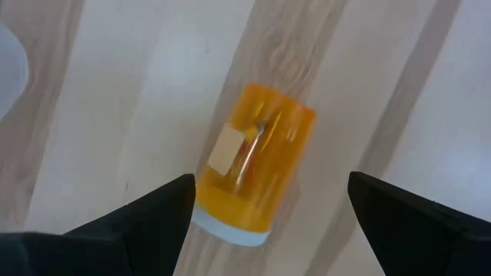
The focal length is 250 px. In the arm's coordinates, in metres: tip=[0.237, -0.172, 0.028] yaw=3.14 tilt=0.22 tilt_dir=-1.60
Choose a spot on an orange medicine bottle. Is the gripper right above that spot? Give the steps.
Orange medicine bottle: at (257, 165)
Where the gripper would land: (267, 174)
Gap right in the picture ≈ -0.005 m
Gap up in the picture ≈ 0.005 m
Picture right, in the arm's axes = (cos(yaw), sin(yaw)) = (cos(3.14), sin(3.14)) = (-1.000, 0.002)
Picture up, in the arm's axes = (-sin(yaw), cos(yaw)) = (-0.002, -1.000)
Move = gap right * picture right + gap up * picture up = -0.005 * (-1.000, 0.002) + 0.005 * (-0.002, -1.000) = (0.005, -0.005) m
Target = tip + move = (0.237, -0.172) + (0.005, -0.005) = (0.242, -0.177) m
Distance to move = sqrt(0.005^2 + (-0.005)^2) = 0.007 m
Lined up (within 0.02 m)? 0.007 < 0.02, so yes
